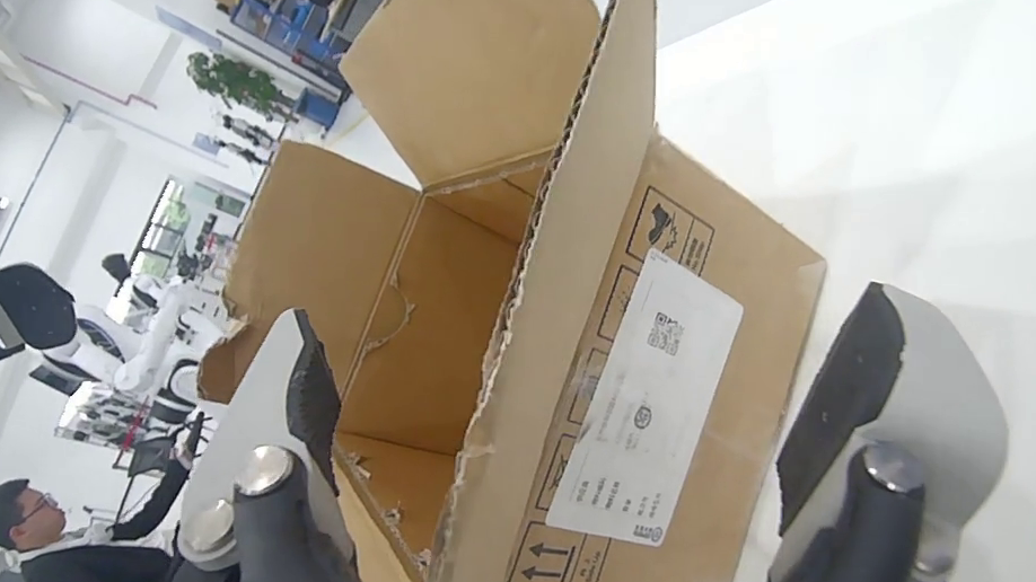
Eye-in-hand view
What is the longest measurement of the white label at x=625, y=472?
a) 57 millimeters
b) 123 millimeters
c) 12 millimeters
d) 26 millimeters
b) 123 millimeters

